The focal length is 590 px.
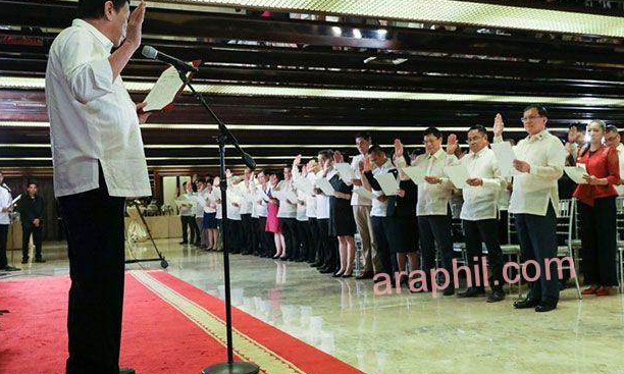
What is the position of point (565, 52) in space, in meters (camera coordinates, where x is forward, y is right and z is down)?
(6.51, 2.79, -1.48)

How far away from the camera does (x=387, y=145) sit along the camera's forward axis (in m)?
14.0

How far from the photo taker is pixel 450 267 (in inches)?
213

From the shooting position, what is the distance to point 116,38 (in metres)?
2.47

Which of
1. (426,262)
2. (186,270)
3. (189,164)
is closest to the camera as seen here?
(426,262)

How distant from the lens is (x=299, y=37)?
5.52 metres

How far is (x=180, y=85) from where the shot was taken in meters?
2.64

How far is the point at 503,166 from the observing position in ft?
14.4

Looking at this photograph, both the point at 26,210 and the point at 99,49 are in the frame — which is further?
the point at 26,210

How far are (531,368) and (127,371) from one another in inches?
74.2

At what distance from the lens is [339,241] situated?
25.1 ft

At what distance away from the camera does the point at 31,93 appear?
7449 millimetres

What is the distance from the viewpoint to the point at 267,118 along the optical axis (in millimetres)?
9656

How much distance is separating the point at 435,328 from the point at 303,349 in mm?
1008

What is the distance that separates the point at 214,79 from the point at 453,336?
182 inches

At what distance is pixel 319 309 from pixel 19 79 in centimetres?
451

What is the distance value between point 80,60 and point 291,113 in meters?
7.29

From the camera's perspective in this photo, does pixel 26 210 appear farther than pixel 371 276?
Yes

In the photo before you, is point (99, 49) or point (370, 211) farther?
point (370, 211)

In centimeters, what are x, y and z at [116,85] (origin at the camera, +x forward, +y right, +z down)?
(242, -79, -41)

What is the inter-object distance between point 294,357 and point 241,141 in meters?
9.19

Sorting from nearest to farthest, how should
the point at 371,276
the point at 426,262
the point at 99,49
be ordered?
the point at 99,49 → the point at 426,262 → the point at 371,276

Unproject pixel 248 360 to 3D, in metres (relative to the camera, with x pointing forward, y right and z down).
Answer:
(3.07, -0.33, 0.89)
